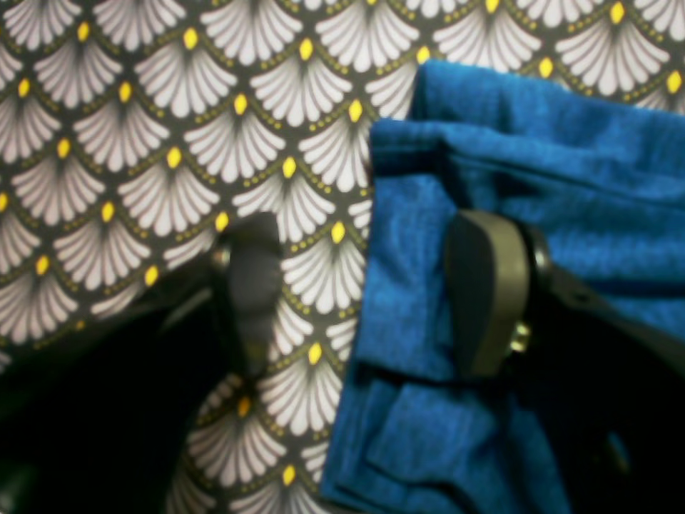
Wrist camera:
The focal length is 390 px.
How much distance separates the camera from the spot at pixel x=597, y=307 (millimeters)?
69 millimeters
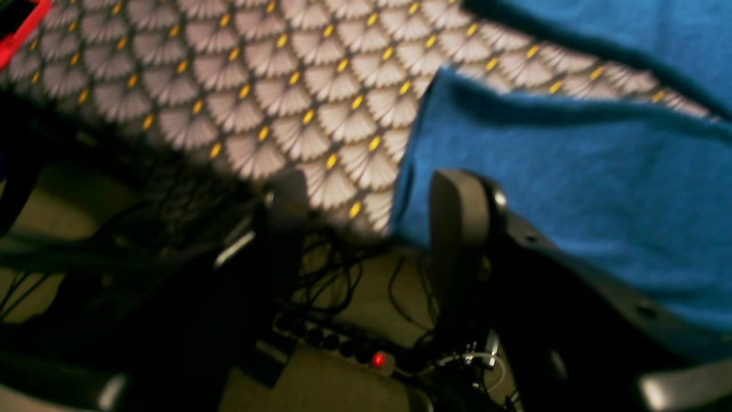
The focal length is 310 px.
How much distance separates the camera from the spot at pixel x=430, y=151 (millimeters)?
166 millimeters
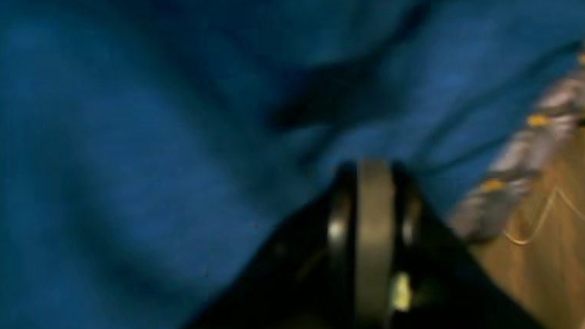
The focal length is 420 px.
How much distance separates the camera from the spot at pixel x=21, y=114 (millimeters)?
103 millimeters
